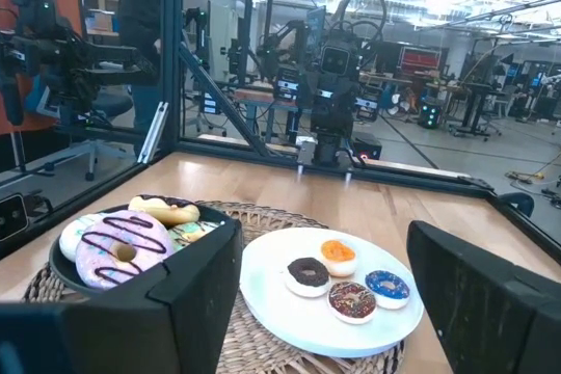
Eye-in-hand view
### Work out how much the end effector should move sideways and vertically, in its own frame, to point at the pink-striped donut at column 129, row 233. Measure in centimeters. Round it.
16 cm left, then 10 cm down

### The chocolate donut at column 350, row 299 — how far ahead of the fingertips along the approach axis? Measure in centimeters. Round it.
~18 cm

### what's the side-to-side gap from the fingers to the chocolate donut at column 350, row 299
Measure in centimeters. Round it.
5 cm right

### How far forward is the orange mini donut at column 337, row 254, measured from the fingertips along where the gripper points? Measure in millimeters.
~246 mm

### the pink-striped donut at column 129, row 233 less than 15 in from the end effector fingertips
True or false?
true

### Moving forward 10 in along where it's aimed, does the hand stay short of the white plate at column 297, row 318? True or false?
false

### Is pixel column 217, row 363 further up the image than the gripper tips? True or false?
false

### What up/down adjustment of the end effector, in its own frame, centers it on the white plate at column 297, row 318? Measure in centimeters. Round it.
17 cm down

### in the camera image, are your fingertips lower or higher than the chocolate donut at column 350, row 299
higher

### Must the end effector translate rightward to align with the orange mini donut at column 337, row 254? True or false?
true

